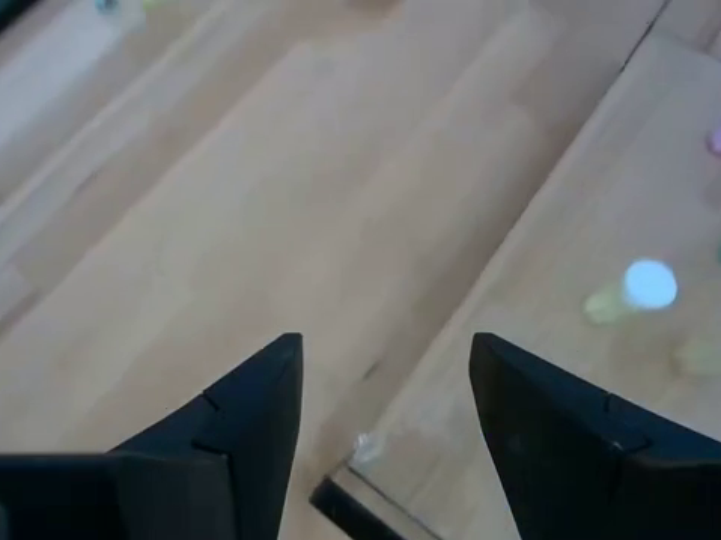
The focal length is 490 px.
the surface at (673, 21) depth from viewpoint: 45.2 cm
farther from camera (the surface at (101, 236) vs the surface at (622, 242)): the surface at (101, 236)
the surface at (294, 516) observed depth: 32.9 cm
